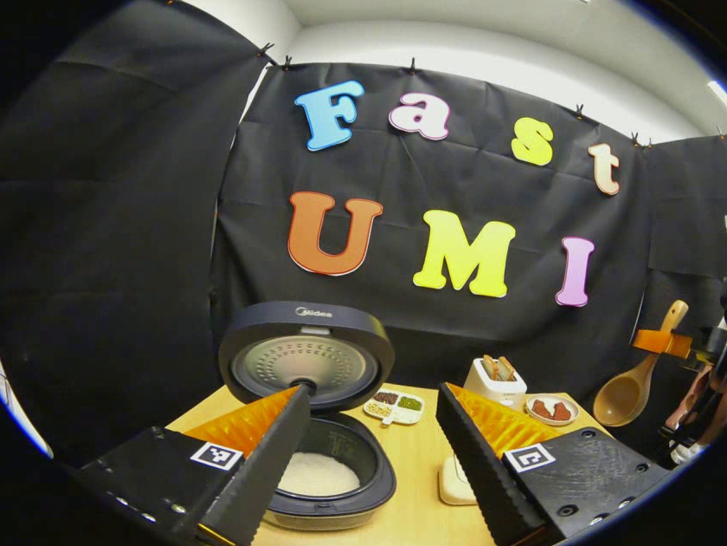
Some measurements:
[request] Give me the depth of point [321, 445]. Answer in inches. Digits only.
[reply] 14.3
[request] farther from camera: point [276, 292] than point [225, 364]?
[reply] yes
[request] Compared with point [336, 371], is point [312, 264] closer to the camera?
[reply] no
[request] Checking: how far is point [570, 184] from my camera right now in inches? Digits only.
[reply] 29.3
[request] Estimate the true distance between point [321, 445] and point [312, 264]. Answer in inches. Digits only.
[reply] 25.3
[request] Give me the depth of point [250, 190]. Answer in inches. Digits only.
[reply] 34.8
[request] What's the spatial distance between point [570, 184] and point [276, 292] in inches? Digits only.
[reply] 44.9
